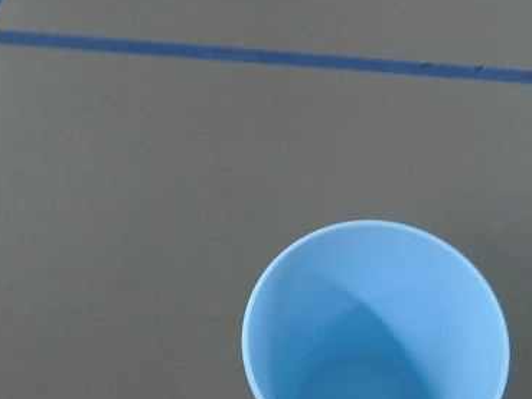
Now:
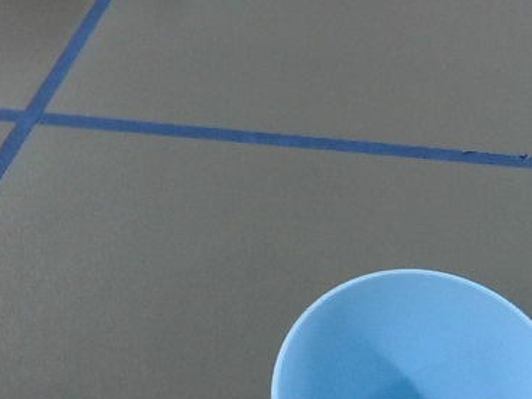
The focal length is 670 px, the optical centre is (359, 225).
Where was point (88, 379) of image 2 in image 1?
[68, 306]
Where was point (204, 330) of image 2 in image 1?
[174, 255]
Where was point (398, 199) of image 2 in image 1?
[356, 116]
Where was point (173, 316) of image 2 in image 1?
[143, 241]
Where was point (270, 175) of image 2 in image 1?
[228, 93]
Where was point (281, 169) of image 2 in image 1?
[240, 86]
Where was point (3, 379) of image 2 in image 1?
out of view
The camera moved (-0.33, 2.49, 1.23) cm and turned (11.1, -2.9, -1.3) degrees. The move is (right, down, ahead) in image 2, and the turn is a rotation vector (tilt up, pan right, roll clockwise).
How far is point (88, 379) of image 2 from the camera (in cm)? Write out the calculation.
Match in image 1: (68, 306)
Lens distortion: small
With the camera's turn undone = (68, 306) rotated by (-11.1, 2.9, 1.3) degrees = (93, 433)
Shift in y = 433 - 379 = 54 px
Pixels from centre = 433 - 225 = 208 px
Depth = (focal length * move down - pixels from centre * move ahead) / shift = (670 * 2.49 - 208 * 1.23) / 54 = (1668.3 - 255.84) / 54 = 1412.46 / 54 = 26.2 cm
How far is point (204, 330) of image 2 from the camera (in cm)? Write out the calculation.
Match in image 1: (174, 255)
Lens distortion: small
With the camera's turn undone = (174, 255) rotated by (-11.1, 2.9, 1.3) degrees = (203, 383)
Shift in y = 383 - 330 = 53 px
Pixels from centre = 383 - 225 = 158 px
Depth = (focal length * move down - pixels from centre * move ahead) / shift = (670 * 2.49 - 158 * 1.23) / 53 = (1668.3 - 194.34) / 53 = 1473.96 / 53 = 27.8 cm
